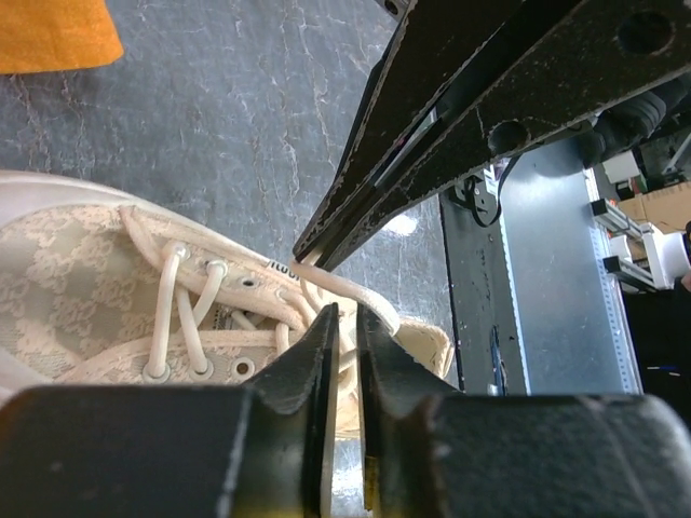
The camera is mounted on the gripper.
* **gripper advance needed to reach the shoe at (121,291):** 0.017 meters
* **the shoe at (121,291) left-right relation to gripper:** Left
